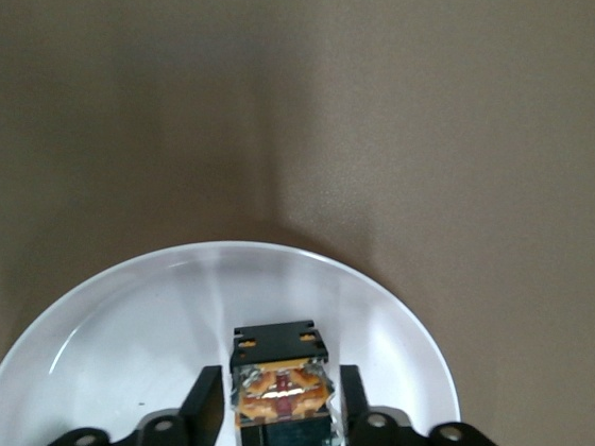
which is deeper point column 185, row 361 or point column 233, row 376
The farther one is point column 185, row 361.
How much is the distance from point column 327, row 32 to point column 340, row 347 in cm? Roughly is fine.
That's roughly 12 centimetres.
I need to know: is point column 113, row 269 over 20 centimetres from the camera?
No.
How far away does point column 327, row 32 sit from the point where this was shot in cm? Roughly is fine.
Approximately 15 centimetres.
